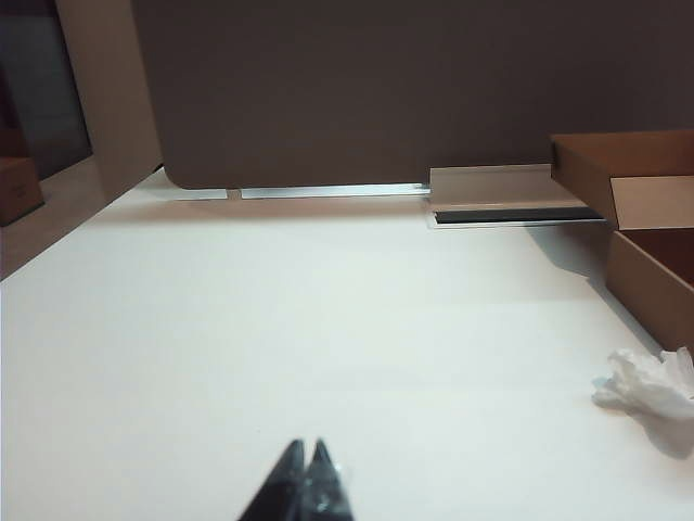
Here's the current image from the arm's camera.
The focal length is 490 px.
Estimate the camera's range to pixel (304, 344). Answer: 0.431 m.
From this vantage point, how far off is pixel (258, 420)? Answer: 0.349 m.
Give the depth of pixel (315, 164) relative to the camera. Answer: 0.769 m.
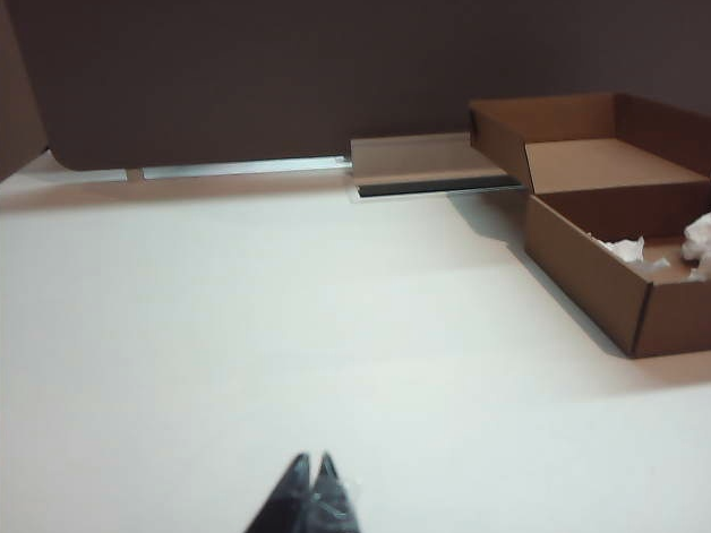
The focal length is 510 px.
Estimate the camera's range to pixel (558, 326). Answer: 0.408 m.
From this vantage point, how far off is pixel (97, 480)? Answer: 0.293 m.
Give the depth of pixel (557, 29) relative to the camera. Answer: 0.711 m.
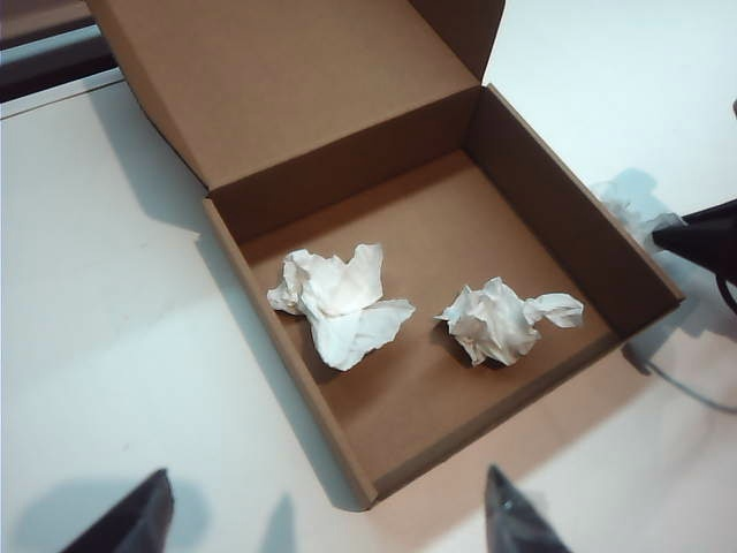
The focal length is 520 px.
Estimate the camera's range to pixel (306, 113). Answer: 0.327 m.
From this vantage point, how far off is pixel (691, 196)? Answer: 0.406 m.
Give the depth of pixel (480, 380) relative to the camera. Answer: 0.320 m.
